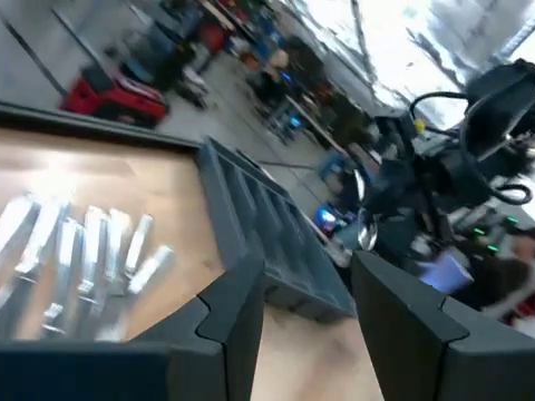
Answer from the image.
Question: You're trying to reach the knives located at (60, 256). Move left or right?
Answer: For the knives located at (60, 256), it's left.

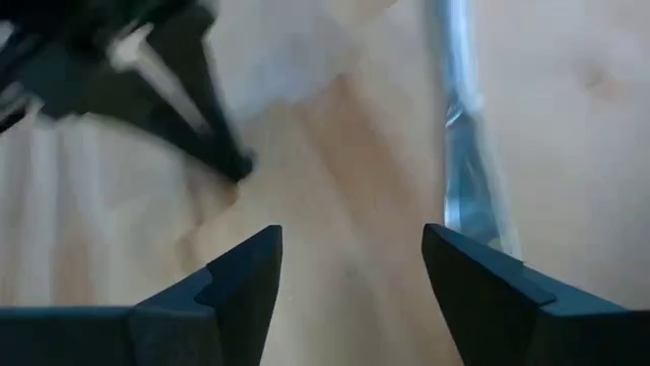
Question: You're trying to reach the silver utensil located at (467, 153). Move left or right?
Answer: For the silver utensil located at (467, 153), it's right.

